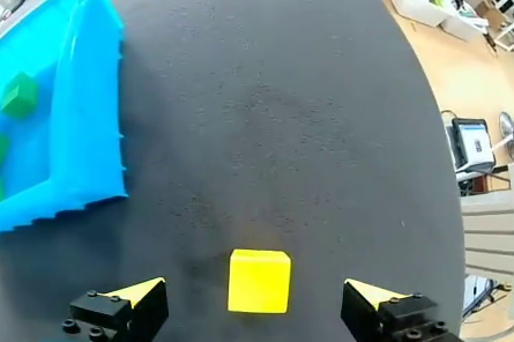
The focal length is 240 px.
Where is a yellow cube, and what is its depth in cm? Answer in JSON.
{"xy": [259, 273], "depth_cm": 11.7}
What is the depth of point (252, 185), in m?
0.151
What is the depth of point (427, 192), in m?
0.154
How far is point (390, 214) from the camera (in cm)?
15.1
